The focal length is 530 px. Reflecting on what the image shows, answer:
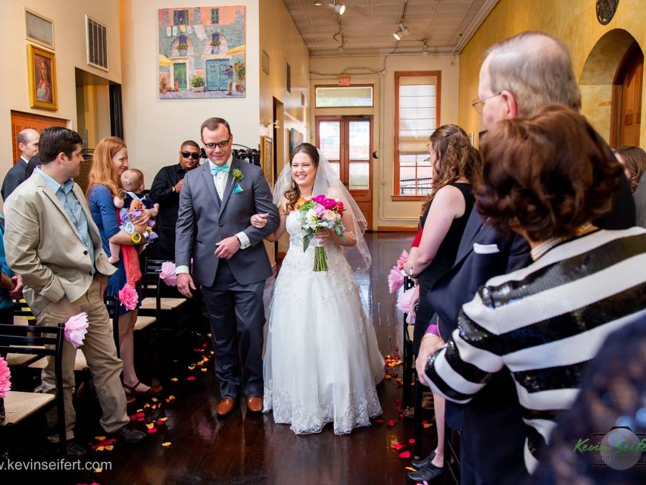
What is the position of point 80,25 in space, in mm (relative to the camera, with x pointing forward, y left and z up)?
(6469, 2944, 2636)

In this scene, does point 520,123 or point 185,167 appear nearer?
point 520,123

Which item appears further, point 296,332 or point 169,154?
point 169,154

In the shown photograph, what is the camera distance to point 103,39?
6.95 meters

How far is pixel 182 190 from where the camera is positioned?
11.6 feet

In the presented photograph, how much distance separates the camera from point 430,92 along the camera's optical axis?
46.6 feet

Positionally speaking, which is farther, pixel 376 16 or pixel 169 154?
pixel 376 16

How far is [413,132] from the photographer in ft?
47.1

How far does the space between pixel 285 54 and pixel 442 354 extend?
32.1ft

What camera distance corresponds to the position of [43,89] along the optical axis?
5.73 meters

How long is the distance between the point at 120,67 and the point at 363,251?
5474 millimetres

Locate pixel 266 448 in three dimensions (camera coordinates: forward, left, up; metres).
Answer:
(3.00, 0.32, -1.16)

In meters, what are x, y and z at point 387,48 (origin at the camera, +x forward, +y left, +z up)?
(14.02, -1.69, 5.07)

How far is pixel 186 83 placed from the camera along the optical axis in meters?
7.56

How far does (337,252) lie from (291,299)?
1.41 ft

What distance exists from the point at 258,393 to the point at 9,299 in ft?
5.23

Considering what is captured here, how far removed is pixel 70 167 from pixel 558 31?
238 inches

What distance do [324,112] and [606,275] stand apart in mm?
14059

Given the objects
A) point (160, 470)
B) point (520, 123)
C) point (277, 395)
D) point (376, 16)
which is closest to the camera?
point (520, 123)

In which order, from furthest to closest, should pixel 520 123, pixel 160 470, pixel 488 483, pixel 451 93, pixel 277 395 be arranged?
pixel 451 93 > pixel 277 395 > pixel 160 470 > pixel 488 483 > pixel 520 123

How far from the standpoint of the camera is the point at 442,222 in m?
2.45

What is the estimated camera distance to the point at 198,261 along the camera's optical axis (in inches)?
138

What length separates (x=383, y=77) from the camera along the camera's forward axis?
14.2 meters
